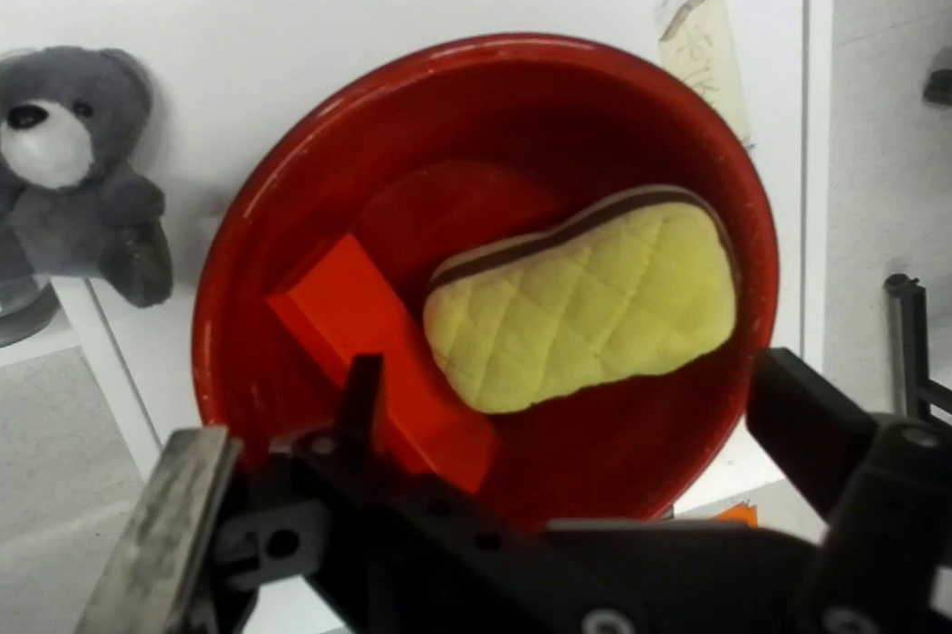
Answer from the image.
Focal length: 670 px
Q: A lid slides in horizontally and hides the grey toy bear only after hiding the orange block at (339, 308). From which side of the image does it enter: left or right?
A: right
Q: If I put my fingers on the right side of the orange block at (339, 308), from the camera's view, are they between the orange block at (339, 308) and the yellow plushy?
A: yes
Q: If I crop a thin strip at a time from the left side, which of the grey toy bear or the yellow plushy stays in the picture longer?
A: the yellow plushy
